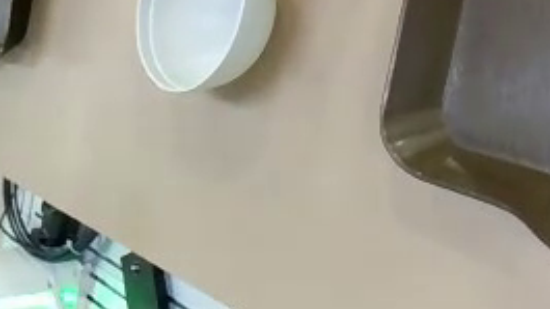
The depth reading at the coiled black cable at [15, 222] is 1005 mm.
